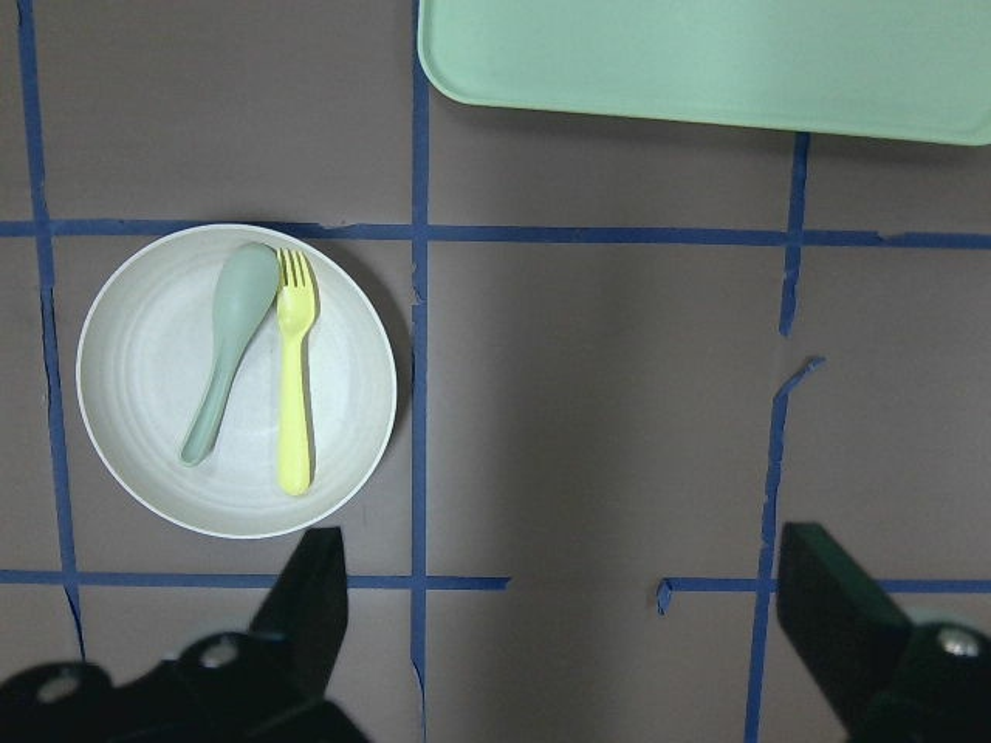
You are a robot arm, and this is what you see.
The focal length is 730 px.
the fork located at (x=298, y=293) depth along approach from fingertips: 0.302 m
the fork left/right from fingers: left: 0.150 m
